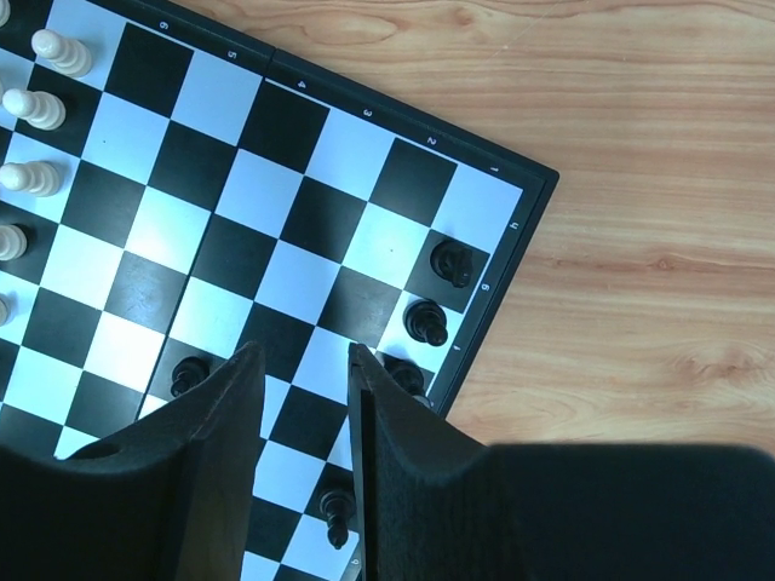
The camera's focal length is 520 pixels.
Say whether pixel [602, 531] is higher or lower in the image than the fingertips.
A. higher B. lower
B
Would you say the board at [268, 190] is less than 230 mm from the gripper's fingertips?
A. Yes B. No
A
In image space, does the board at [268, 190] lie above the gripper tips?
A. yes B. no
A
